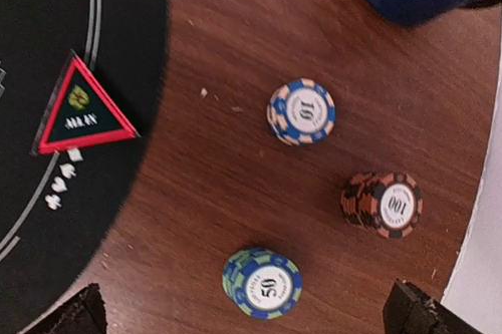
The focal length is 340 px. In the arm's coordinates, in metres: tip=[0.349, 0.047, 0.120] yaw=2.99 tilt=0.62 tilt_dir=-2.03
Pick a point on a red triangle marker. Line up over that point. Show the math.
Red triangle marker: pixel (83, 117)
Going straight down, the gripper lands at: (210, 247)
Error right in the picture ~ -0.077 m
Error up in the picture ~ 0.077 m
Picture right, in the arm's axes = (cos(yaw), sin(yaw)) = (cos(2.99), sin(2.99)) = (-0.989, 0.151)
Picture up, in the arm's axes = (-sin(yaw), cos(yaw)) = (-0.151, -0.989)
Move = error right * picture right + error up * picture up = -0.077 * (-0.989, 0.151) + 0.077 * (-0.151, -0.989) = (0.065, -0.088) m
New position = tip + move = (0.349, 0.047) + (0.065, -0.088) = (0.414, -0.041) m
Length of the move = sqrt(0.065**2 + (-0.088)**2) = 0.109 m
Lined up to begin with (within 0.02 m)? 0.109 >= 0.02, so no
